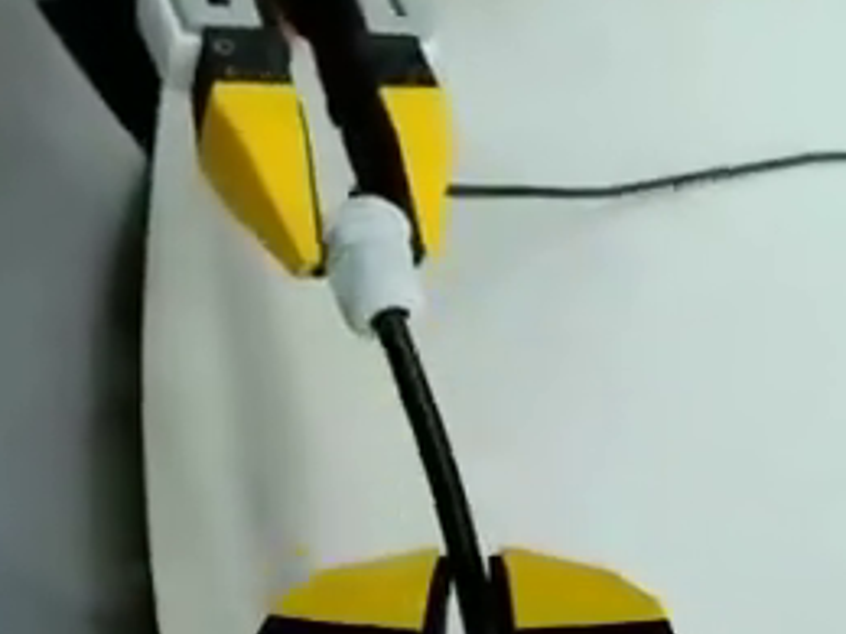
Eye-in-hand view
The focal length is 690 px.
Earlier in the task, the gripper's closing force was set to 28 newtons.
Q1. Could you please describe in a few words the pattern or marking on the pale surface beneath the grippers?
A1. Plain, with no clear pattern

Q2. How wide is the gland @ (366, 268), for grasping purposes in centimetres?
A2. About 1.8 cm.

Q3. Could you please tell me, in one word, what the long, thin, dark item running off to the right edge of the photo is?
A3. Cable

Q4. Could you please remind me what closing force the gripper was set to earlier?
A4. The gripper's closing force was set to 28 newtons.

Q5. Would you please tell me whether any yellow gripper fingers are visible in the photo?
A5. Yes, there are.

